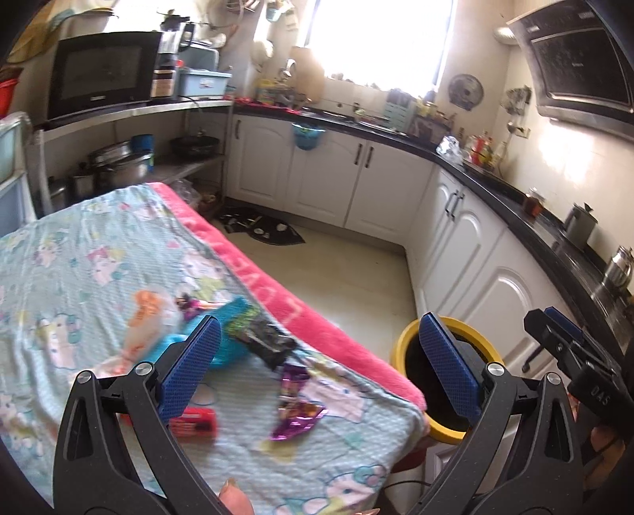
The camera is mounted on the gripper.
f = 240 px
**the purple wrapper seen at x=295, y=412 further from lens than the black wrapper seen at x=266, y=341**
no

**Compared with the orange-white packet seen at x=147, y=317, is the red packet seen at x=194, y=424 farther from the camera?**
no

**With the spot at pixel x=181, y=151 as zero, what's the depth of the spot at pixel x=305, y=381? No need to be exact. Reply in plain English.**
About -94 centimetres.

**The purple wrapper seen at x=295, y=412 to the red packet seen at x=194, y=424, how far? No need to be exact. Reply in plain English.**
About 10 centimetres apart.

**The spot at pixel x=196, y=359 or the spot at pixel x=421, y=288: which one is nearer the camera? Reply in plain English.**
The spot at pixel x=196, y=359 is nearer the lens.

